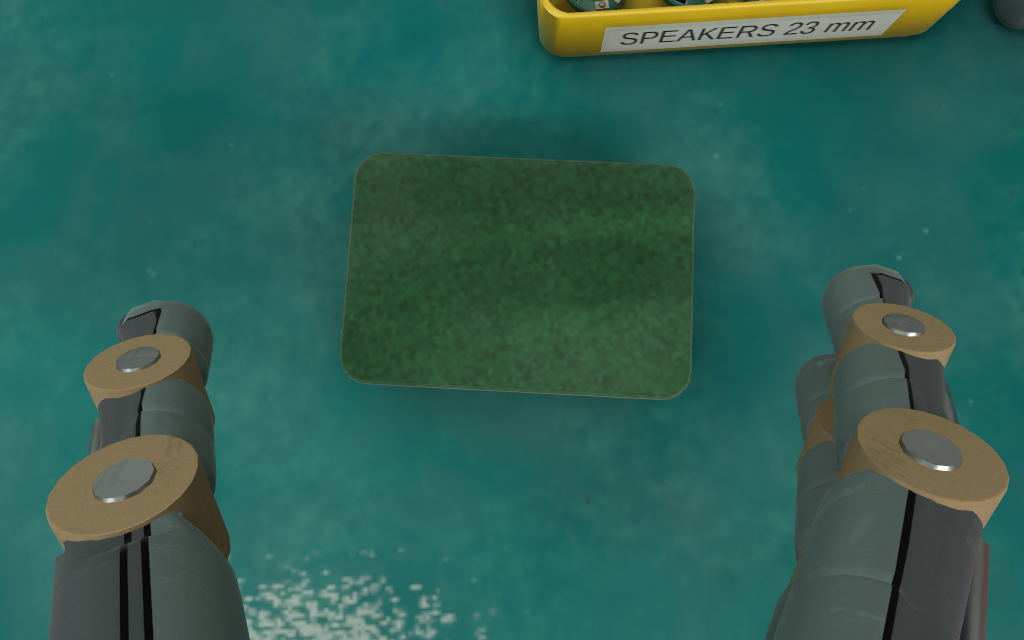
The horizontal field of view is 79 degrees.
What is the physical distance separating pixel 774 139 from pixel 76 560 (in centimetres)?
20.9

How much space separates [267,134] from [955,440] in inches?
8.07

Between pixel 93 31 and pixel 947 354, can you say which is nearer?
pixel 947 354

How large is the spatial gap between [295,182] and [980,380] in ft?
0.747

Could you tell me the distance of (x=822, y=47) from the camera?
0.206 m

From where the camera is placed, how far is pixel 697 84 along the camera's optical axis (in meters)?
0.206

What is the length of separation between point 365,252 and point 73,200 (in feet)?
0.375

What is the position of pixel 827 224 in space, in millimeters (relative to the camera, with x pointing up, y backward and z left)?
(31, -200, -102)

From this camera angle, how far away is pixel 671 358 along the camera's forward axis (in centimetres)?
16.4

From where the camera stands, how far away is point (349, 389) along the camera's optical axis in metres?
0.197

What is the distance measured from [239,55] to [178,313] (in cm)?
13.6

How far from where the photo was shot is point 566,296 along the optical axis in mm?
166

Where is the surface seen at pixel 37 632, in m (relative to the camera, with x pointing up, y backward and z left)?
(-0.096, -0.191, 0.146)

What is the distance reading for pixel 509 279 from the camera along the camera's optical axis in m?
0.167

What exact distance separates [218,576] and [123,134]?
0.633ft

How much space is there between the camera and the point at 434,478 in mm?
193

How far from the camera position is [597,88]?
0.206 m

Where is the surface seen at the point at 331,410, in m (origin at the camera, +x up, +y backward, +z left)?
(-0.029, -0.196, 0.057)

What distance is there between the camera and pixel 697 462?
0.192 meters

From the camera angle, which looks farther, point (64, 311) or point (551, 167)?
point (64, 311)

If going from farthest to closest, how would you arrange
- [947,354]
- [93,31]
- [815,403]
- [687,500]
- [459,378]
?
1. [93,31]
2. [687,500]
3. [459,378]
4. [815,403]
5. [947,354]

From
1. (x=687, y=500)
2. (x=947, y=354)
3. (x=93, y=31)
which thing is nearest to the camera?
(x=947, y=354)
